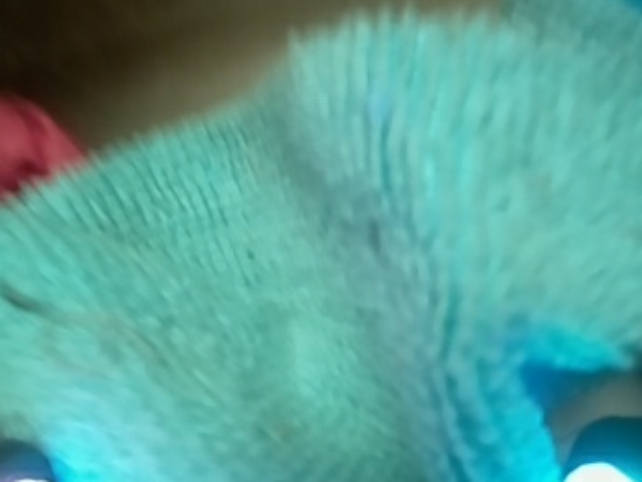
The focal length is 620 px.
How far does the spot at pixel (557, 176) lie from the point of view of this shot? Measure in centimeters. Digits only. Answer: 5.5
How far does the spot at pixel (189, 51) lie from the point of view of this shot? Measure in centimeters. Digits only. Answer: 10.1
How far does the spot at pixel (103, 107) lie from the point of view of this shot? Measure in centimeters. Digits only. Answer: 9.9
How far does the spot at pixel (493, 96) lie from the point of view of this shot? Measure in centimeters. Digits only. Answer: 5.6
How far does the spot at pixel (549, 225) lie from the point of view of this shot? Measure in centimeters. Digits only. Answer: 5.5
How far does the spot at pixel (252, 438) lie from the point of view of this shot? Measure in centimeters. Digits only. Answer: 5.9
